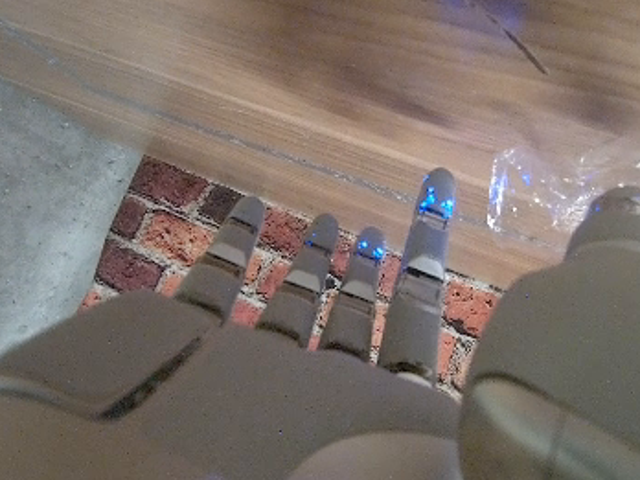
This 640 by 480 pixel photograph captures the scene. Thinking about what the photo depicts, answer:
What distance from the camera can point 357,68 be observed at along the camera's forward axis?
180mm

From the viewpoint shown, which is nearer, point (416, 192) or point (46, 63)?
point (416, 192)

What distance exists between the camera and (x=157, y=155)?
666 millimetres

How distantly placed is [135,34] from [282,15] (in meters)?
0.126

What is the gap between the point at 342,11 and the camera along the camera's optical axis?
0.488 ft

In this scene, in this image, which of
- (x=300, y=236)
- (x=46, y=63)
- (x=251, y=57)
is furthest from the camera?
(x=300, y=236)

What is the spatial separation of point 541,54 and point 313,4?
8.2 centimetres

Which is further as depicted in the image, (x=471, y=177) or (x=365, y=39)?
(x=471, y=177)

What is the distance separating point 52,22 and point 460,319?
489 millimetres

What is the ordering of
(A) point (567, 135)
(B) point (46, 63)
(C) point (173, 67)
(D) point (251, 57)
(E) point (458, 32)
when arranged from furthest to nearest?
(B) point (46, 63)
(C) point (173, 67)
(D) point (251, 57)
(A) point (567, 135)
(E) point (458, 32)

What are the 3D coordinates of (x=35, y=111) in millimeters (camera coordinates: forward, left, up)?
(637, 383, 163)

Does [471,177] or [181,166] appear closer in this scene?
[471,177]

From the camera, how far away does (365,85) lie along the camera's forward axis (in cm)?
18.9

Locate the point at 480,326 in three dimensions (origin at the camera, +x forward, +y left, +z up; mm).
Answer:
(524, -220, -108)

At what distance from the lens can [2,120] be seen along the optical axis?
0.605 m

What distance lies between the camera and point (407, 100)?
0.184 meters

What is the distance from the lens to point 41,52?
1.253ft

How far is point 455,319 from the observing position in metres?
0.534

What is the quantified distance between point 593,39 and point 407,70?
0.071 m

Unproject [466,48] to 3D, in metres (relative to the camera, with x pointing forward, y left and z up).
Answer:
(0.136, -0.051, 0.060)

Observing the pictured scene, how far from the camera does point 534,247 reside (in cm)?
29.6

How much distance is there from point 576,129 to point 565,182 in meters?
0.027

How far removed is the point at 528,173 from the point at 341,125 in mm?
113
